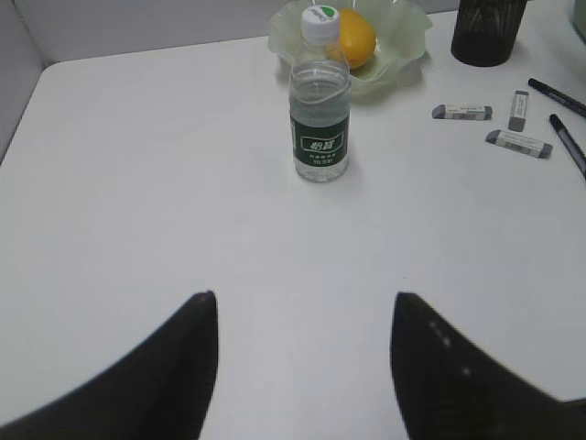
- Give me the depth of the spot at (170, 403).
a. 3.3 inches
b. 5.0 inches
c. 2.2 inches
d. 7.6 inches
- a
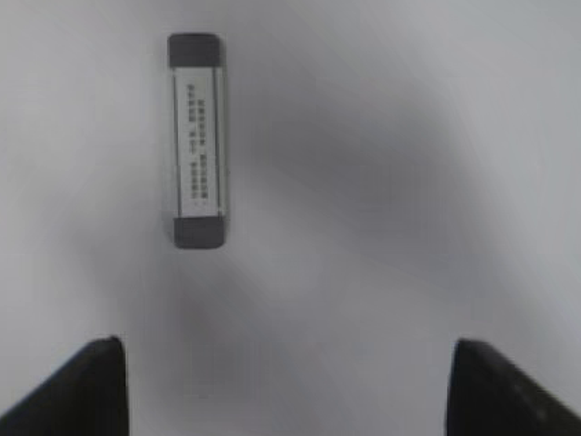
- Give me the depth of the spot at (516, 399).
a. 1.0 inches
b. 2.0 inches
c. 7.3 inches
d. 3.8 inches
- d
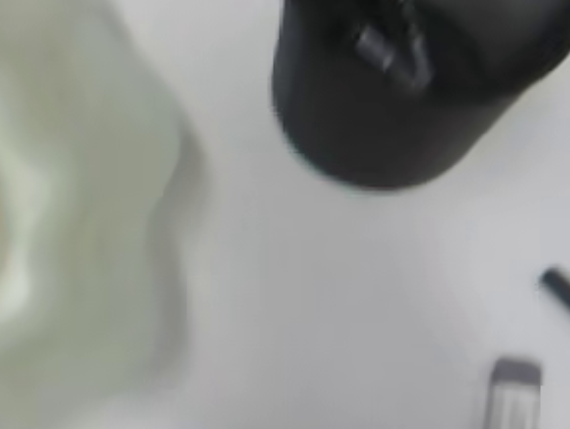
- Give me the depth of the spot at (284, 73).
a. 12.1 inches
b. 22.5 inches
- a
